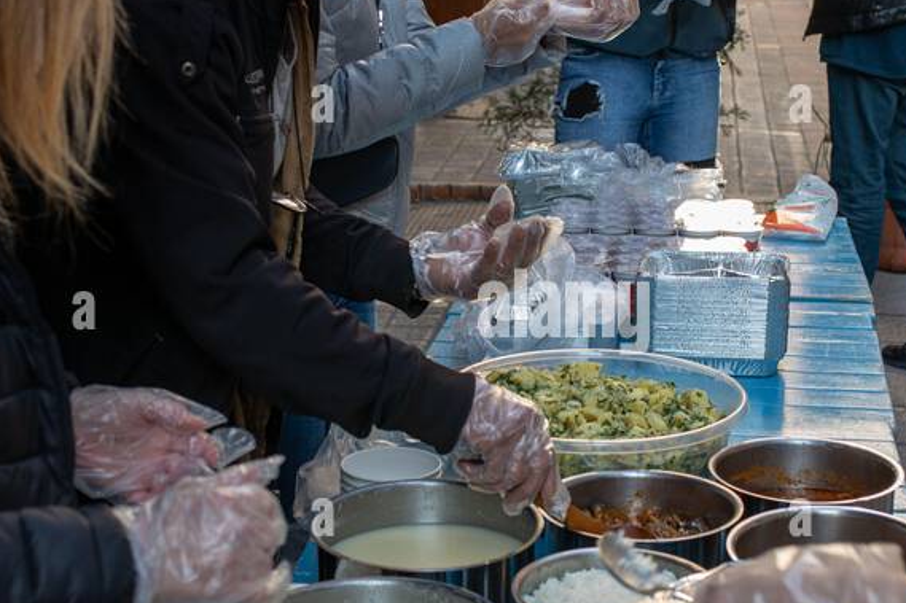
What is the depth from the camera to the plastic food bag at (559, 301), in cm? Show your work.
Edge pixels: (453, 311), (640, 294)
Physical size parallel to the image plane: about 39.0 cm
Apparent size = sqrt((640 - 453)^2 + (311 - 294)^2) = 188 px
Focal length: about 1740 px
Distance = focal length * physical size / apparent size = 1740 * 39.0 / 188 = 361.0 cm
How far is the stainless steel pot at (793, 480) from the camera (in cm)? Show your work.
Edge pixels: (711, 475), (902, 471)
Physical size parallel to the image plane: about 31.1 cm
Apparent size = sqrt((902 - 711)^2 + (475 - 471)^2) = 191 px
Distance = focal length * physical size / apparent size = 1740 * 31.1 / 191 = 283.3 cm
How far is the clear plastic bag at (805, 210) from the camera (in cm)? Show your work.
Edge pixels: (764, 217), (837, 217)
Physical size parallel to the image plane: about 19.5 cm
Apparent size = 837 - 764 = 73 px
Distance = focal length * physical size / apparent size = 1740 * 19.5 / 73 = 464.8 cm
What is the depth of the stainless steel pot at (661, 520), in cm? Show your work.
Edge pixels: (564, 487), (743, 512)
Physical size parallel to the image plane: about 28.1 cm
Apparent size = sqrt((743 - 564)^2 + (512 - 487)^2) = 181 px
Distance = focal length * physical size / apparent size = 1740 * 28.1 / 181 = 270.1 cm
